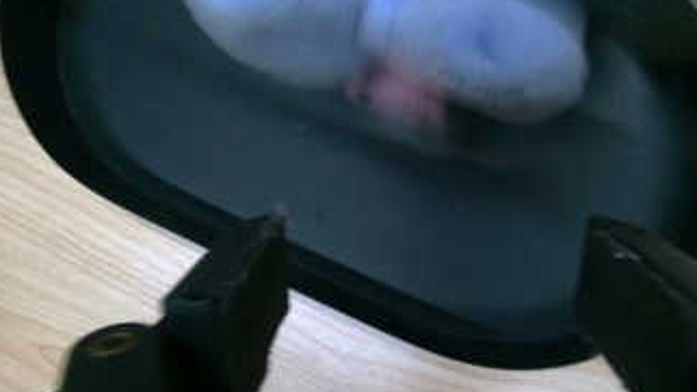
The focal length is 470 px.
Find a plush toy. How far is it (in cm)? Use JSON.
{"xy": [412, 42], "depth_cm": 19.5}
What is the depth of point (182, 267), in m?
0.219
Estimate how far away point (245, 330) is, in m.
0.076
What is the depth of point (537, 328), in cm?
19.6
